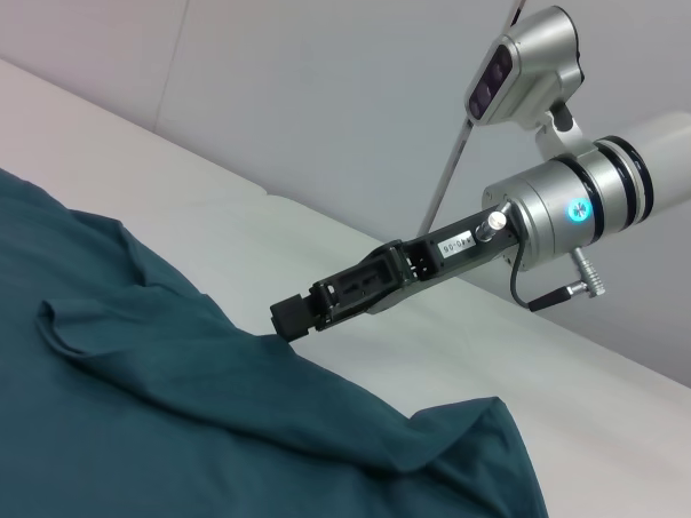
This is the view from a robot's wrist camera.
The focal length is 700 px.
how far away is the shirt at (159, 422) from the camera in this shot
Measure in cm. Roughly is fine. 33
From the camera's point of view, is the point at (104, 383) more than 90 cm away? Nope
Which of the point at (613, 100) and the point at (573, 246) is the camera farther from? point at (613, 100)
Quick check: how far is the shirt at (159, 422) from the point at (79, 292)? Measure in cm. Roughly is fine. 13
